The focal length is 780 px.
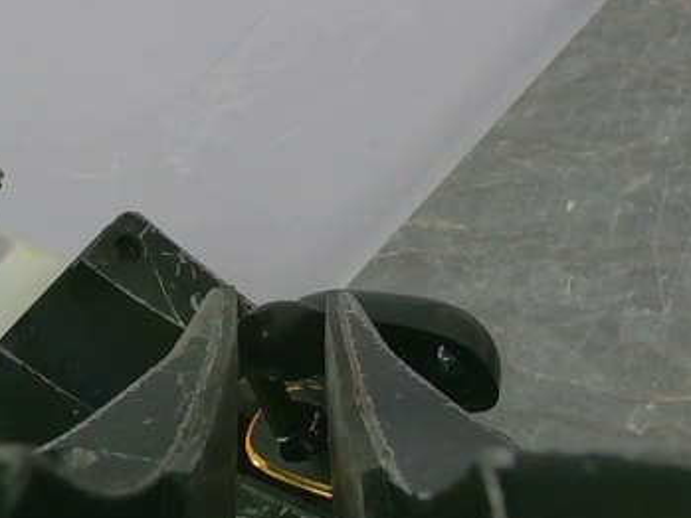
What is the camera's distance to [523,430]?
0.489 meters

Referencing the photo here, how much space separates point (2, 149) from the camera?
0.592m

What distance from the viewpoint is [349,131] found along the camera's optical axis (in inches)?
29.43

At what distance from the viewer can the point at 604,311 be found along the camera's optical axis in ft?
1.687

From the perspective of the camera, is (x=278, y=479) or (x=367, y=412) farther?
(x=278, y=479)

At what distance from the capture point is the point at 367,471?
0.234 feet

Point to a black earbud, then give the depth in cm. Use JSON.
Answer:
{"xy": [290, 319], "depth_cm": 14.8}

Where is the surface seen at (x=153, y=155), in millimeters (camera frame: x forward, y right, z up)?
(655, -166, 90)

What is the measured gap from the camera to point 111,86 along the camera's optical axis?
24.50 inches

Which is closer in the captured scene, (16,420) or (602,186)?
(16,420)

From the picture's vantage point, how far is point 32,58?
1.920ft

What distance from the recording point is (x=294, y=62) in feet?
2.295

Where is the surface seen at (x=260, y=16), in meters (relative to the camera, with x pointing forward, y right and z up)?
(0.671, -0.076, 0.216)

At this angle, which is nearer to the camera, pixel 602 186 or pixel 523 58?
pixel 602 186

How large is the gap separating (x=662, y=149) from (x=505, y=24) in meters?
0.286

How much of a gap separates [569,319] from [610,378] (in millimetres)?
59

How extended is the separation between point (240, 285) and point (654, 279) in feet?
1.218

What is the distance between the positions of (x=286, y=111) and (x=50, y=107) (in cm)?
21.2
